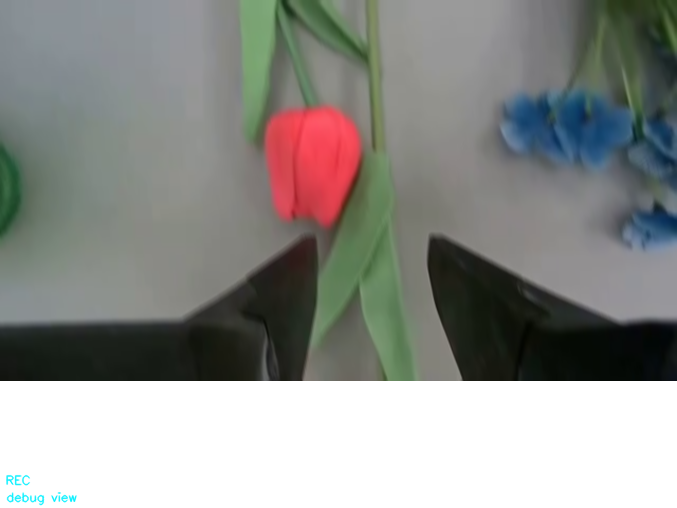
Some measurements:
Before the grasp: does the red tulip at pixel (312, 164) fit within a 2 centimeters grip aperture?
nope

